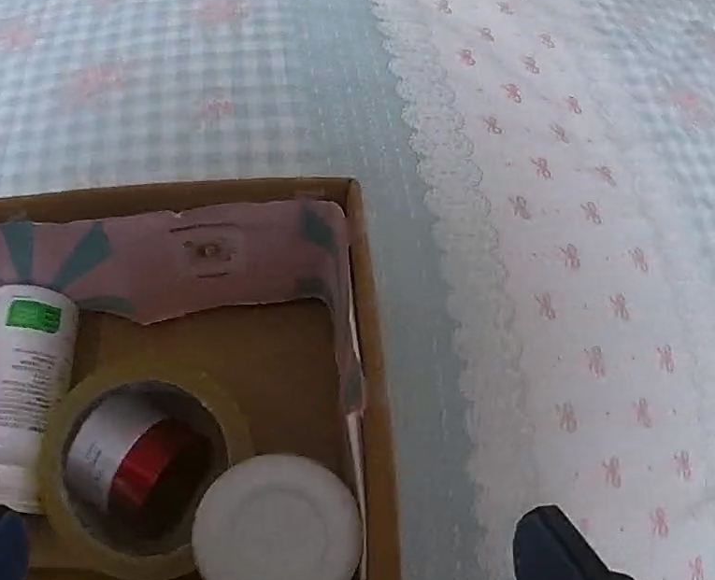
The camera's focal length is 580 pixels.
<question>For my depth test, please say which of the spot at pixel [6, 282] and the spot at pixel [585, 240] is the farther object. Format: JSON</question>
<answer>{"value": "spot at pixel [585, 240]"}</answer>
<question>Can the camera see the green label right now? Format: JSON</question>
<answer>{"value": true}</answer>
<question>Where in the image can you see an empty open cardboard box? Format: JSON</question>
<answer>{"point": null}</answer>
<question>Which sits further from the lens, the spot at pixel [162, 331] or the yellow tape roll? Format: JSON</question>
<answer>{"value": "spot at pixel [162, 331]"}</answer>
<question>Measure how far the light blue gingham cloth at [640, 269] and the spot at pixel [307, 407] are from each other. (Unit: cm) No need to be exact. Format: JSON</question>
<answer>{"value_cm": 20}</answer>
